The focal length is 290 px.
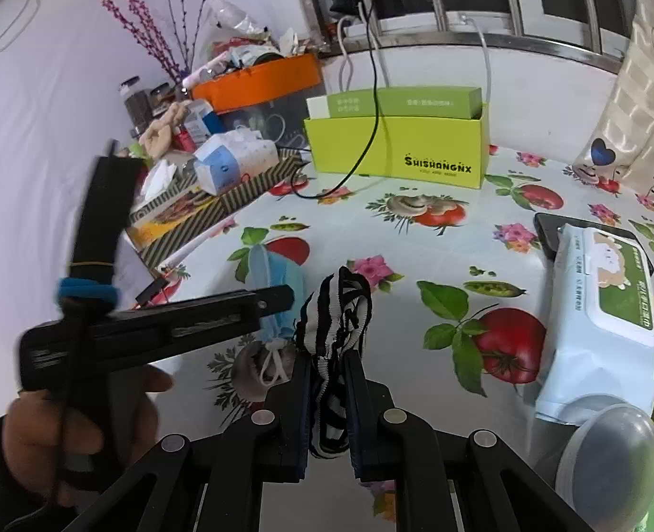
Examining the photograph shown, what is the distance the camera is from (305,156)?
0.543 m

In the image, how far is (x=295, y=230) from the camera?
353mm

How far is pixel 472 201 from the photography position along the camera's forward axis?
1.069ft

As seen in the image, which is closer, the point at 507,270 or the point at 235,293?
the point at 235,293

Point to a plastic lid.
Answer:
(610, 456)

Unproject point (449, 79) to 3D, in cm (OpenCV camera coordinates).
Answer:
(22.0, -33.9, 41.6)

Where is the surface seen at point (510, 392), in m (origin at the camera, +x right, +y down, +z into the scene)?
(0.122, 0.081, 0.152)

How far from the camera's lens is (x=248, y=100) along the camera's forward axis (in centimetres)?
49.0

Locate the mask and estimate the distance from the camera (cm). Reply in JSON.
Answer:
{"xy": [273, 274], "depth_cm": 23.7}

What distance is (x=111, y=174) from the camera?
0.104 m

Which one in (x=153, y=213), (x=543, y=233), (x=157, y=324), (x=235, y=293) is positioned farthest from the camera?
(x=153, y=213)

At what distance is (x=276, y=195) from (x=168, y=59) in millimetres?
637

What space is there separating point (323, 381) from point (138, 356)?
0.075m

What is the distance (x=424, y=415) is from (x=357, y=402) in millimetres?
106

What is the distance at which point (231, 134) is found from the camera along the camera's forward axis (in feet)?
1.668

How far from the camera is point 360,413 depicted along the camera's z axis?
0.257 ft

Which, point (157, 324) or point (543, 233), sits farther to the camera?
point (543, 233)

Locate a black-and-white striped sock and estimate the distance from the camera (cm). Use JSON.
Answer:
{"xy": [336, 312], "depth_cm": 11.4}

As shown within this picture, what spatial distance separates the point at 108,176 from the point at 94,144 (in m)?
0.971

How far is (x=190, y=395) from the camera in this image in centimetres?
20.6
